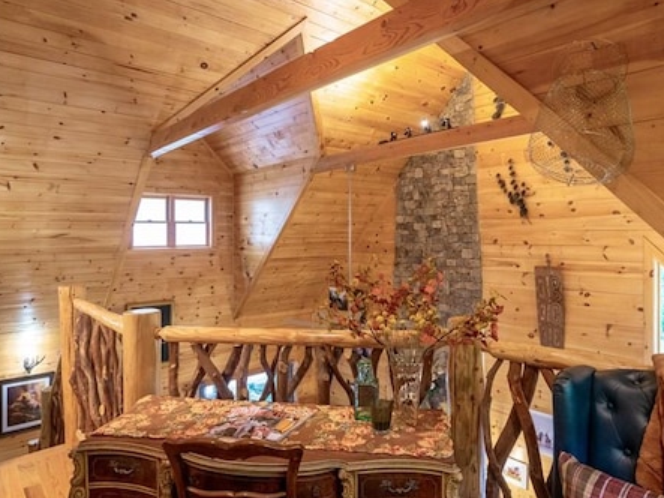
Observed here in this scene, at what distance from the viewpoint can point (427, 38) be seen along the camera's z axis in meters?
2.13

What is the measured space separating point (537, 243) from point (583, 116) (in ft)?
11.5

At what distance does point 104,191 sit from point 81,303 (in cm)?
201

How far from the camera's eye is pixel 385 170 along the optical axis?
6.50m

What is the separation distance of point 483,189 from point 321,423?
4.50 meters

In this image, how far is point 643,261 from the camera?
14.4 feet

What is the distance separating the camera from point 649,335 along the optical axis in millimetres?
4406

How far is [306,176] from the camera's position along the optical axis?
5.76 m

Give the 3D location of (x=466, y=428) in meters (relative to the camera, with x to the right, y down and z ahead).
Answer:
(0.55, 0.72, 1.85)

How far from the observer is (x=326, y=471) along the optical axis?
1.63 meters

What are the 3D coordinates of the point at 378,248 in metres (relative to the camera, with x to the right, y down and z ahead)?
(0.74, -0.01, 7.18)

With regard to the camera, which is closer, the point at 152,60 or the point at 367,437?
the point at 367,437

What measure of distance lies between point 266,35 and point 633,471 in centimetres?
428

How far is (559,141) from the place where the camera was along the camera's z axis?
81.7 inches

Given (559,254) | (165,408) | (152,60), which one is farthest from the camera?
(559,254)

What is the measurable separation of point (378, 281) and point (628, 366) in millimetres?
910

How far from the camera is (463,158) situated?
590 centimetres

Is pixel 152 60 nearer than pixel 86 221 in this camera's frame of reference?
Yes

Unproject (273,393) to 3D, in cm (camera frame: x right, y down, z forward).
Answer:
(-30, 75, 245)

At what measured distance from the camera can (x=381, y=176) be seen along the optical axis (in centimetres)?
653

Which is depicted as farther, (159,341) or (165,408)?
(159,341)

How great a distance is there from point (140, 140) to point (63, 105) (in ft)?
2.55

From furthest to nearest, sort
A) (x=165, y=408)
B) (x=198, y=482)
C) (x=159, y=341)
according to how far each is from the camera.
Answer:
1. (x=159, y=341)
2. (x=165, y=408)
3. (x=198, y=482)
